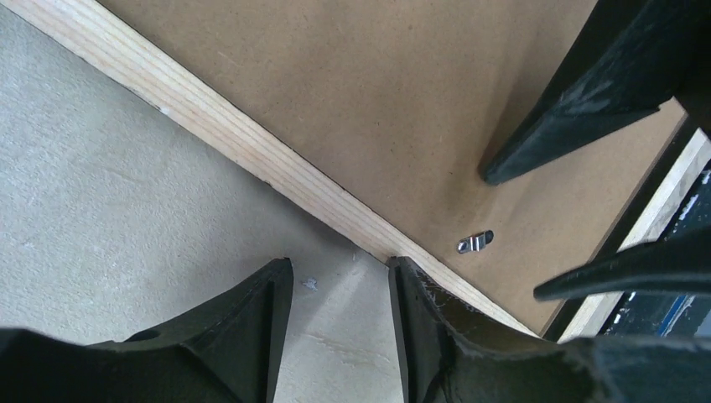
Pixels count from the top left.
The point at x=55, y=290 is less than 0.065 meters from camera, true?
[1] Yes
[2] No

2

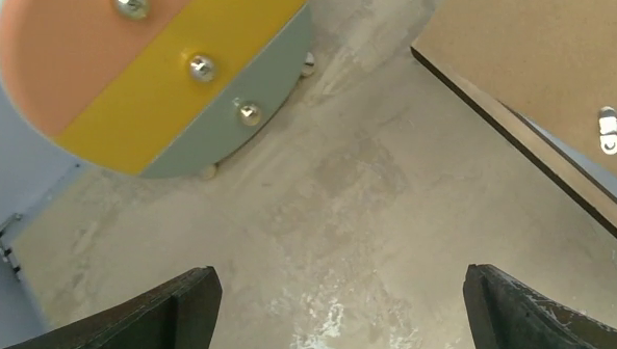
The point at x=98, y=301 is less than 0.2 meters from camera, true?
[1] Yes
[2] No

2

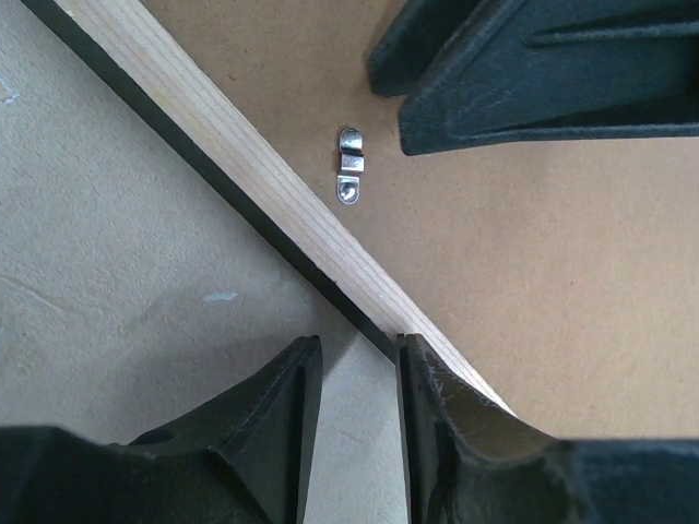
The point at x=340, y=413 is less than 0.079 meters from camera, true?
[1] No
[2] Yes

1

